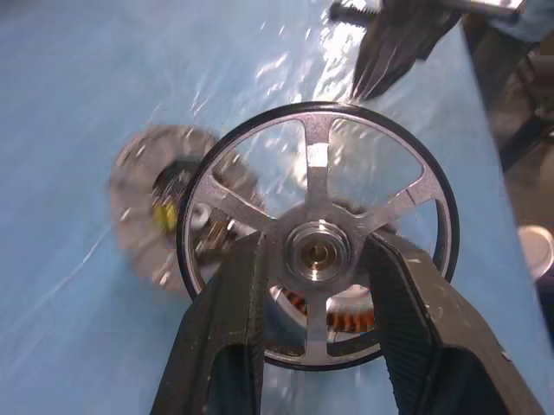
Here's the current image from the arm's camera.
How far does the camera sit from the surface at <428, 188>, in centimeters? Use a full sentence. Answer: By my estimate, the surface at <428, 188> is 9.7 centimetres from the camera.
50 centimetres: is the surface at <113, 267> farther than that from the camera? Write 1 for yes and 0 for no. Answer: 0
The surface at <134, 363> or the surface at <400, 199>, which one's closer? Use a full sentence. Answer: In the depth comparison of the surface at <400, 199> and the surface at <134, 363>, the closer one is the surface at <400, 199>.
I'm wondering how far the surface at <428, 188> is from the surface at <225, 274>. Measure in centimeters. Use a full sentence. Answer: As the crow flies, the surface at <225, 274> to the surface at <428, 188> is 6.3 centimetres.
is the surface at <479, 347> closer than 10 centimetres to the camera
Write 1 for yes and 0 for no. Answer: 1
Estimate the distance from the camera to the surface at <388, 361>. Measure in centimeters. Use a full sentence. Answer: The surface at <388, 361> appears at a camera distance of 7.8 centimetres.
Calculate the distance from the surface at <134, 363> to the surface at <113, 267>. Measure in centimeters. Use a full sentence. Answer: The surface at <113, 267> lies at a distance from the surface at <134, 363> of about 6.3 centimetres.
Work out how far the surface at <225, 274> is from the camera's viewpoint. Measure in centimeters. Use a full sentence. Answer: By my estimate, the surface at <225, 274> is 7.5 centimetres from the camera.
